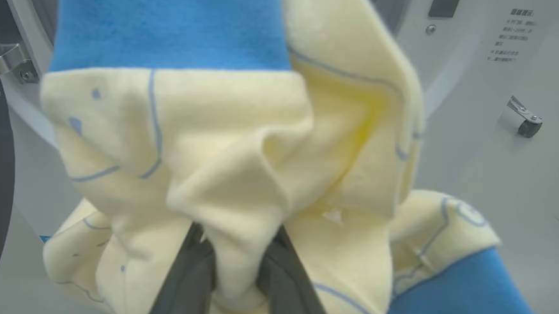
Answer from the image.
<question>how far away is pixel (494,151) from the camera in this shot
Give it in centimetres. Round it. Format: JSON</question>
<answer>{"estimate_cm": 95}</answer>
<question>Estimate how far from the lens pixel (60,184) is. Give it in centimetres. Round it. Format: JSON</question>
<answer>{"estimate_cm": 37}</answer>
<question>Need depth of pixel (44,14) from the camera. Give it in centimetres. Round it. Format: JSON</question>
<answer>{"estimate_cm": 25}</answer>
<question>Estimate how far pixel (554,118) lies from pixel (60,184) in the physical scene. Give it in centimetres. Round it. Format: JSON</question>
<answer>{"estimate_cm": 142}</answer>
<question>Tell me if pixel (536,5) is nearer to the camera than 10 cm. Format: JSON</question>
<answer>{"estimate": false}</answer>
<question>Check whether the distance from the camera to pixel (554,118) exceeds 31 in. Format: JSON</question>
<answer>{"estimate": true}</answer>
